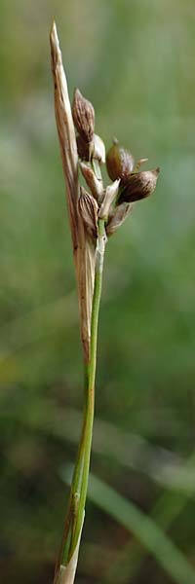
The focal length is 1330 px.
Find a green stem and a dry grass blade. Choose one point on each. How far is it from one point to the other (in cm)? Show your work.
Green stem: pixel (87, 421), depth: about 9.6 cm
Dry grass blade: pixel (73, 192), depth: about 10.0 cm
Difference across the image: about 1.7 cm
Depth difference = 10.0 - 9.6 = 0.4 cm
Total distance = sqrt(difference across the image^2 + depth difference^2) = sqrt(1.7^2 + 0.4^2) = 1.7 cm
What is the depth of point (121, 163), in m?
0.10
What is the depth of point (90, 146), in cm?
10.1
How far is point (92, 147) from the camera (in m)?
0.10
